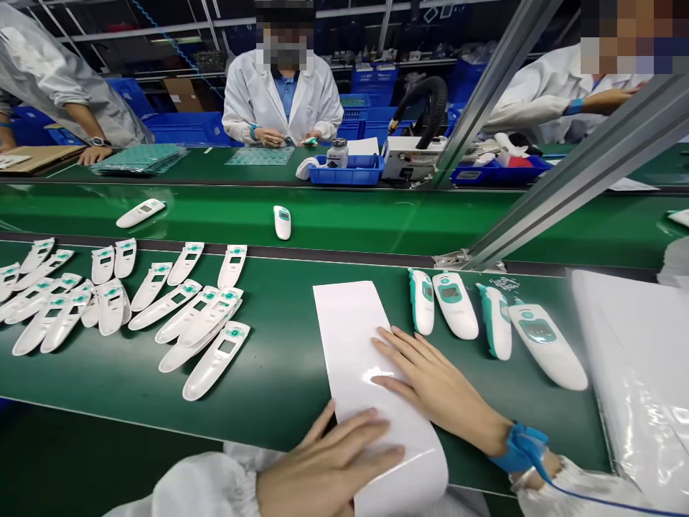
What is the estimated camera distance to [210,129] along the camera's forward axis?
1562mm

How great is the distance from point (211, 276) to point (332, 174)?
0.48 meters

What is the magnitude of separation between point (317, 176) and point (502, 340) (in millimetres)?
617

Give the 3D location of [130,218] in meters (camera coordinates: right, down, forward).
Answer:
(-0.563, -0.142, 0.503)

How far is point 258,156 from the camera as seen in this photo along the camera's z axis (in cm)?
81.5

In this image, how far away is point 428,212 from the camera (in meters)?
0.81

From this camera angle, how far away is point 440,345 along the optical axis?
0.37 meters

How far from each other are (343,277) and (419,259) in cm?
16.2

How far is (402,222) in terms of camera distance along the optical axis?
85.8 cm

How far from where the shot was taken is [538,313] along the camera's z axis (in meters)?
0.39

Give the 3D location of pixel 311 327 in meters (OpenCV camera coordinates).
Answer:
(-0.056, 0.151, 0.367)

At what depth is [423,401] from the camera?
28.5 cm

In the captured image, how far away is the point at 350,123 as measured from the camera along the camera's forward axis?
1.49m

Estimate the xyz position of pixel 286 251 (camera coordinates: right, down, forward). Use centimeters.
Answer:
(-12.1, -2.0, 45.8)

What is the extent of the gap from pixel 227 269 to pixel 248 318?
14.1 centimetres

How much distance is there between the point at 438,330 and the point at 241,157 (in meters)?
0.96

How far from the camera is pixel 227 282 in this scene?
396 millimetres

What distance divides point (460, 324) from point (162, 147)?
3.936 ft
